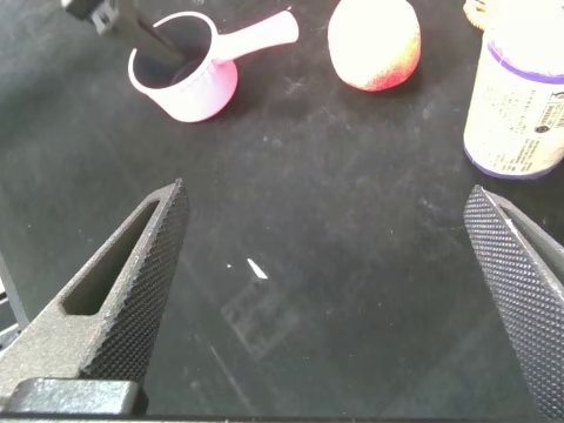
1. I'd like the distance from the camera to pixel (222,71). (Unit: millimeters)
340mm
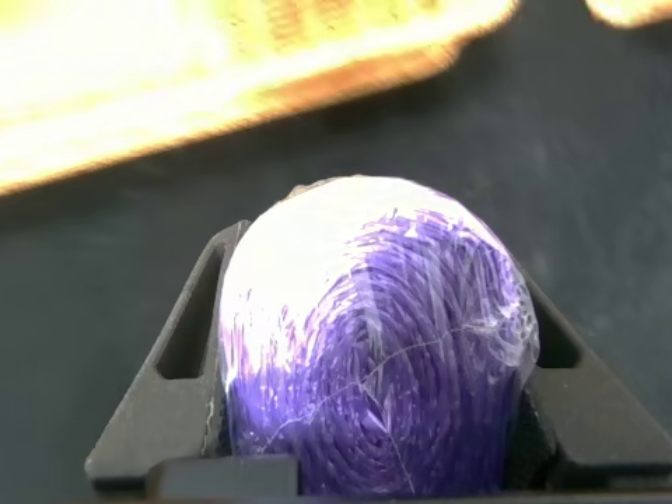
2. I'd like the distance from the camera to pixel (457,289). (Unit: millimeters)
77mm
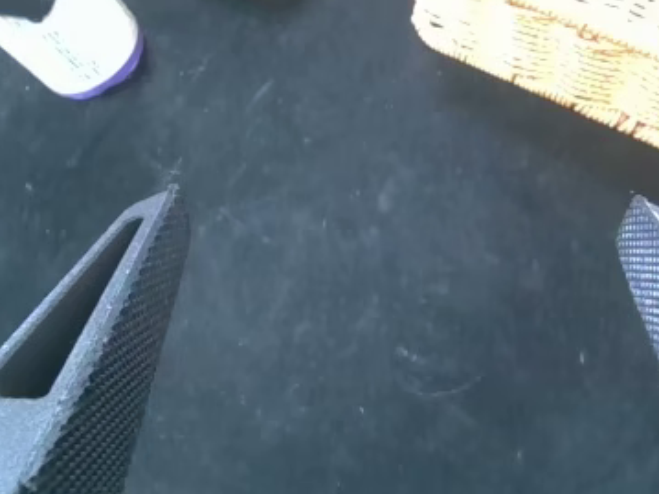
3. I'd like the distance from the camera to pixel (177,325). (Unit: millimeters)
301mm
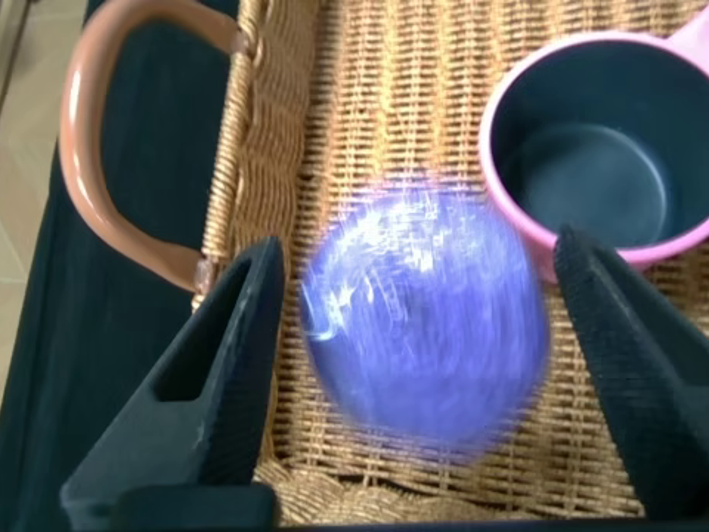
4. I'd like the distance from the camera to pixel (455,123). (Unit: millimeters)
241mm
